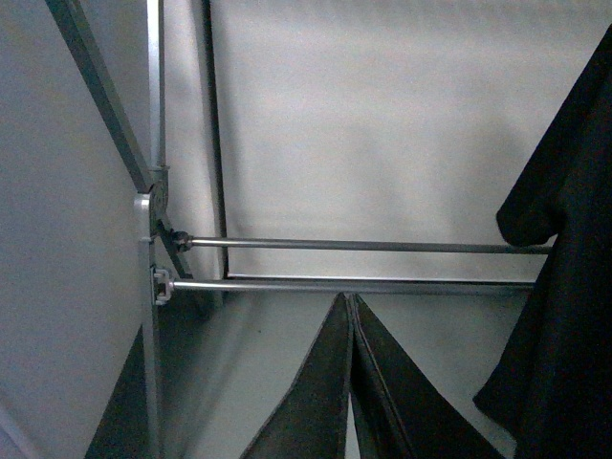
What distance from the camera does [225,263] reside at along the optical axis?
1570 mm

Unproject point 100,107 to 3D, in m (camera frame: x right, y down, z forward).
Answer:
(-0.330, -0.205, 0.610)

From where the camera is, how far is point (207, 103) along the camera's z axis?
1182mm

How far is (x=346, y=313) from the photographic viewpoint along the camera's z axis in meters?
0.089

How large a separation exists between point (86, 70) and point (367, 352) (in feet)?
2.101

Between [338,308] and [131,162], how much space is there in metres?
0.736

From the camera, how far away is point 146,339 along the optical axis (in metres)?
0.917

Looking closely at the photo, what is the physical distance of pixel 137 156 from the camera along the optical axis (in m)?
0.725

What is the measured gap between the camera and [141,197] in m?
0.834

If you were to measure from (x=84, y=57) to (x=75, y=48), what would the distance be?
1.5 cm

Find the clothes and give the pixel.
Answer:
(564,316)

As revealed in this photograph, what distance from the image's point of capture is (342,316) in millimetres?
87

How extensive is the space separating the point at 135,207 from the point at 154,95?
244 mm

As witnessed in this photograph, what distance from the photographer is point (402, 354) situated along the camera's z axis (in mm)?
76

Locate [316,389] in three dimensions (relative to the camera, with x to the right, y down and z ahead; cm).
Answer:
(0.2, 2.7, 6.7)
